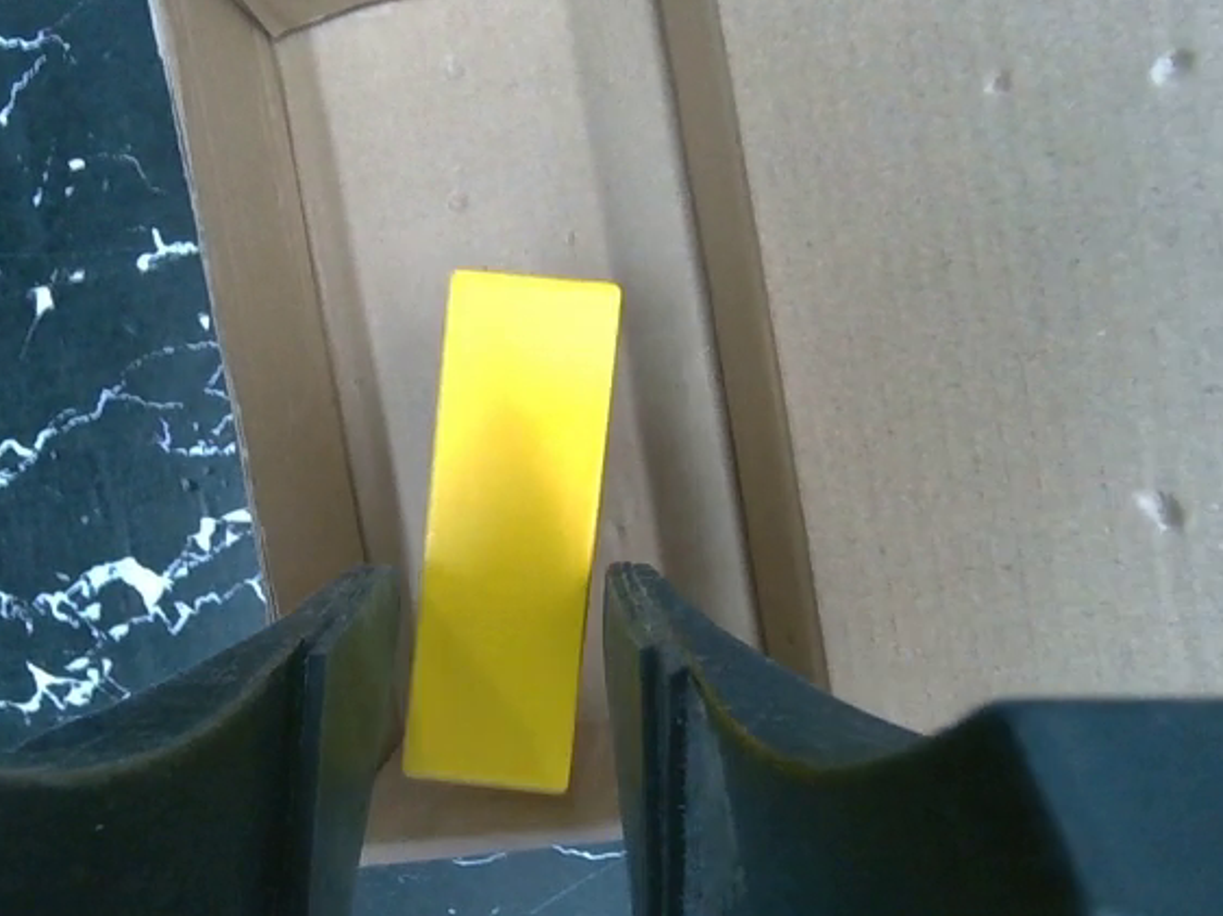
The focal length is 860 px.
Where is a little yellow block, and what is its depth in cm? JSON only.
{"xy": [527, 342], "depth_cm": 14.5}
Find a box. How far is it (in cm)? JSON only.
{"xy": [943, 168], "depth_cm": 11.9}
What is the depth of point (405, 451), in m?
0.199
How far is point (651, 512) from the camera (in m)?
0.195
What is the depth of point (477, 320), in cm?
14.4
